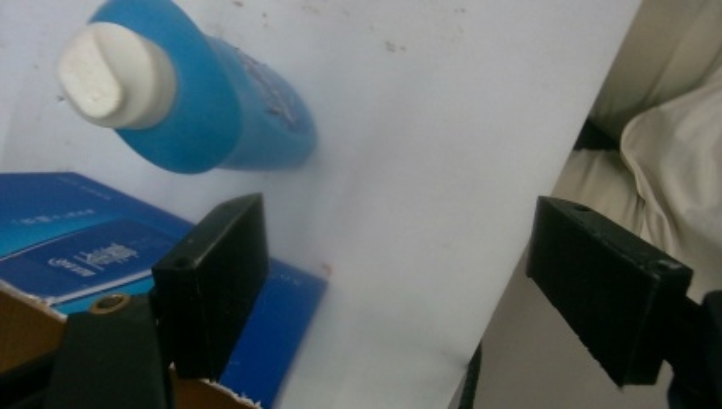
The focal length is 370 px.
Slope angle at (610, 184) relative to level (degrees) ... 30
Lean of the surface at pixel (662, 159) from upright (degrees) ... 27
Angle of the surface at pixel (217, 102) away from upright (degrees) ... 28
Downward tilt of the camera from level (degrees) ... 81
